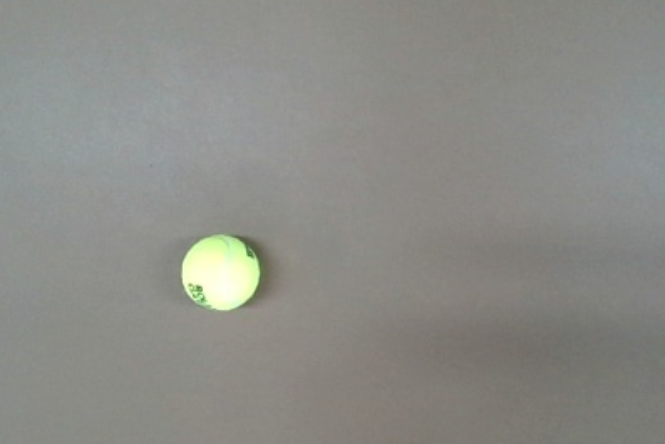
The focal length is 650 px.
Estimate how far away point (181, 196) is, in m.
0.609
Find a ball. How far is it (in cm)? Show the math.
Pixel: (221, 268)
Edge pixels: (181, 272), (258, 272)
Apparent size = 258 - 181 = 77 px
Real size ≈ 6.7 cm
Depth = focal length * real size / apparent size = 650 * 6.7 / 77 = 56.6 cm
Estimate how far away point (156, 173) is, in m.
0.606
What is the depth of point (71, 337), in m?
0.623
